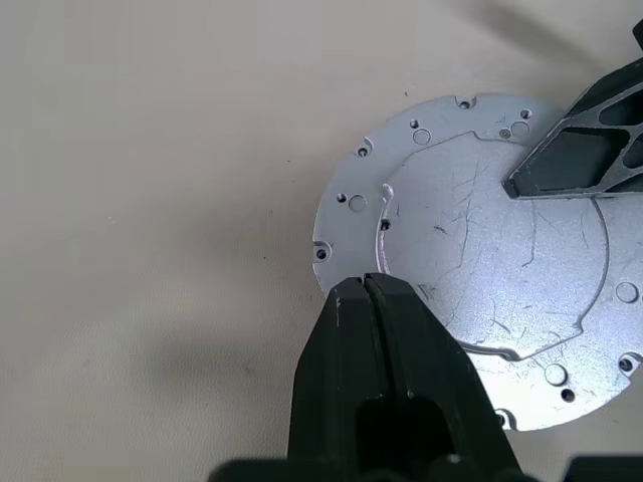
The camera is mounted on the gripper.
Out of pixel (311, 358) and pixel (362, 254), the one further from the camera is pixel (362, 254).
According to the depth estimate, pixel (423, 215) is 5 inches from the camera.
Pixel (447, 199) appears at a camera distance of 5 inches.
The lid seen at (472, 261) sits 4 inches from the camera.
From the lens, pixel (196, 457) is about 4 inches away.
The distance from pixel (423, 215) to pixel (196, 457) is 4 inches.
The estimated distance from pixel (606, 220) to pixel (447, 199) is 2 inches.
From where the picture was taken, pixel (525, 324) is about 4 inches away.
